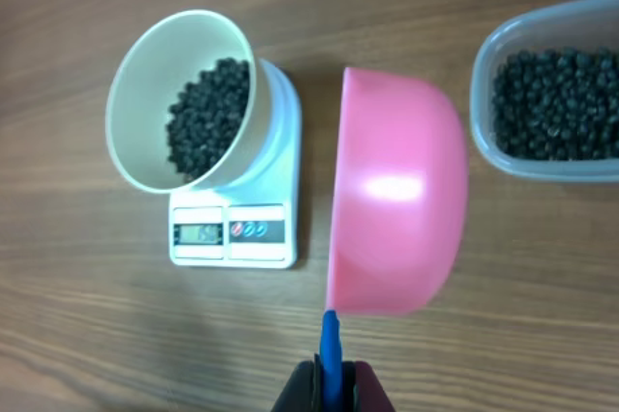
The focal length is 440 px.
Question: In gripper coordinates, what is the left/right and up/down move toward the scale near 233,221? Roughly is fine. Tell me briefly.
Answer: Go 0.11 metres left and 0.11 metres down.

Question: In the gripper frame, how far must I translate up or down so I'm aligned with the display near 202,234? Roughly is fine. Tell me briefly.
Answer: Move the gripper 0.13 metres down.

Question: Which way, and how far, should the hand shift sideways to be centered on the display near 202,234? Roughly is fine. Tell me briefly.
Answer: It's 0.14 metres left.

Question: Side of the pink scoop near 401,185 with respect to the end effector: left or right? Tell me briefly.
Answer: Looks like right.

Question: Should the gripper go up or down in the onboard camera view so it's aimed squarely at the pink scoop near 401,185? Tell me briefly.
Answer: Move up in the image.

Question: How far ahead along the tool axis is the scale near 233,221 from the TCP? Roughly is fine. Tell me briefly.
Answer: Around 0.33 metres forward.

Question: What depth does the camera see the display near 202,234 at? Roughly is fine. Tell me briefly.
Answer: It's roughly 0.46 metres from the lens.

